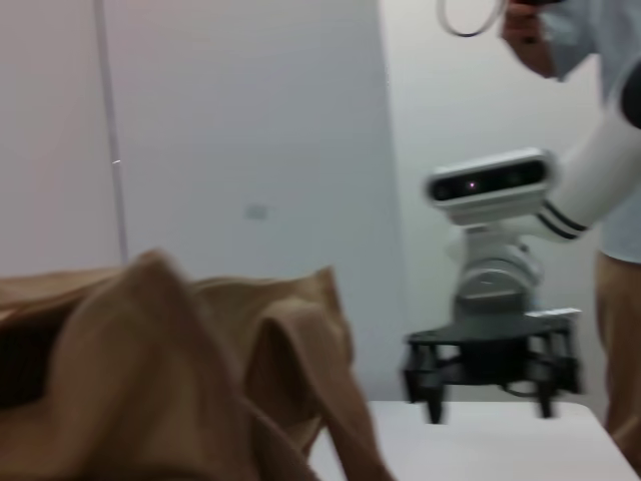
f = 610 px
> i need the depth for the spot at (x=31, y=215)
The spot at (x=31, y=215) sits about 748 mm away.
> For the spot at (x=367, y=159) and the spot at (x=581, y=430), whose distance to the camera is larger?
The spot at (x=367, y=159) is further away.
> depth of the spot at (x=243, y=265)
The camera is 953 mm from the spot at (x=243, y=265).
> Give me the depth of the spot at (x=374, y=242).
Maybe 902 mm.
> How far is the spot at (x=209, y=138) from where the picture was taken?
The camera is 946 mm from the spot at (x=209, y=138).
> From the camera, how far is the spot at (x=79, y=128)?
Close to 873 mm.
